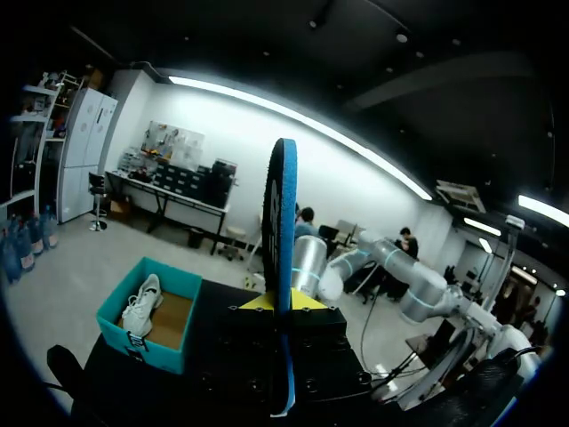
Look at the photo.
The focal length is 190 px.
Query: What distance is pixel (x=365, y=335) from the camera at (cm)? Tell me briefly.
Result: Seen from the camera, pixel (x=365, y=335) lies at a depth of 201.8cm.
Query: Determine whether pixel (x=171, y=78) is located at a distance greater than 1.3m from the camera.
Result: Yes.
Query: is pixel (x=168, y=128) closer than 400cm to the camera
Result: Yes.
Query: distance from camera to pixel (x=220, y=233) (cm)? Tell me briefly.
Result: Seen from the camera, pixel (x=220, y=233) lies at a depth of 316.7cm.
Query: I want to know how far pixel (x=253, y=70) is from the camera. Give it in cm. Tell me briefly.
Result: Pixel (x=253, y=70) lies at roughly 230.3cm from the camera.
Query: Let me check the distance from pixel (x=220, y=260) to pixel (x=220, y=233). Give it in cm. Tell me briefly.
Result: A straight line from pixel (x=220, y=260) to pixel (x=220, y=233) would be 63.2cm long.
